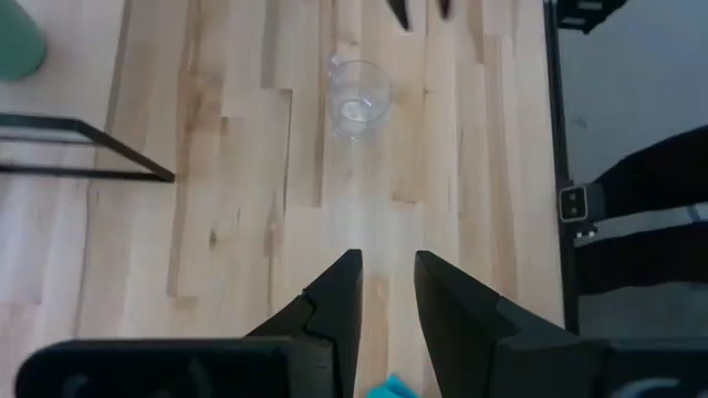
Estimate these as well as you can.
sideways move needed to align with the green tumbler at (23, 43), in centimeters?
Left by 26.6 cm
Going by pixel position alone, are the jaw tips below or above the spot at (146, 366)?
Above
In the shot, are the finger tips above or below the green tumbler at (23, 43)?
Below
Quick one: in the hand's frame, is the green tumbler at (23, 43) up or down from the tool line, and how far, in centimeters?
Up by 7.7 cm
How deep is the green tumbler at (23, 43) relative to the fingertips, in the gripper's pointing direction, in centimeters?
20.0 cm
